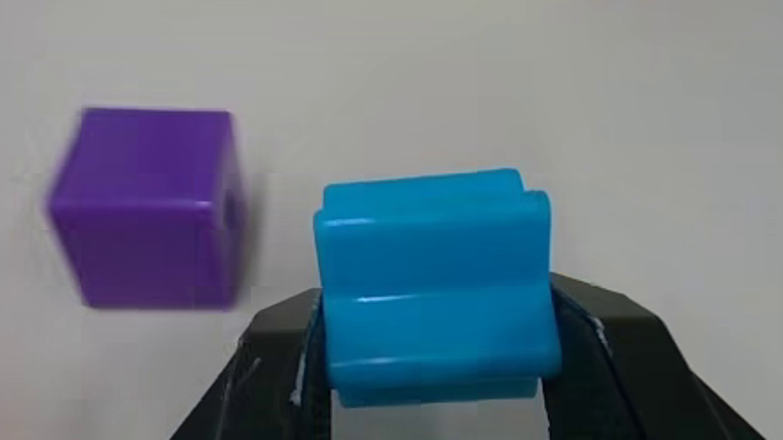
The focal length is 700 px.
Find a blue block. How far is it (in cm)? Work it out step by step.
Pixel: (432, 262)
Edge pixels: (324, 299), (548, 279)
Apparent span = √((548 − 324)² + (299 − 279)²) = 225 px
True span ≈ 2.9 cm
Distance = focal length × true span ÷ apparent span = 700 × 2.9 ÷ 225 = 9.0 cm
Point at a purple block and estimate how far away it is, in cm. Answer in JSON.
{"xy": [145, 205], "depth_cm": 11.6}
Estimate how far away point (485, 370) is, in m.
0.084
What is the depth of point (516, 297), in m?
0.088
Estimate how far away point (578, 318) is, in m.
0.080
